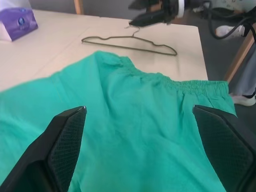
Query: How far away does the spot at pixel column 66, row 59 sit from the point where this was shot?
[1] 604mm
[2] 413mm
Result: 2
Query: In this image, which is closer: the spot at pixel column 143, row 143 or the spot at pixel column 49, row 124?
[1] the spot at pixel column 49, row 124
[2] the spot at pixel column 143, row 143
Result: 1
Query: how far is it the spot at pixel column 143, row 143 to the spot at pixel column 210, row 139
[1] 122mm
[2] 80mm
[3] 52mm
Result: 1
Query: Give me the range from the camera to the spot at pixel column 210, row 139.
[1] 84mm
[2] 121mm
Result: 1
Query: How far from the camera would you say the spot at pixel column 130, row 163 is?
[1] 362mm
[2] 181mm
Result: 2
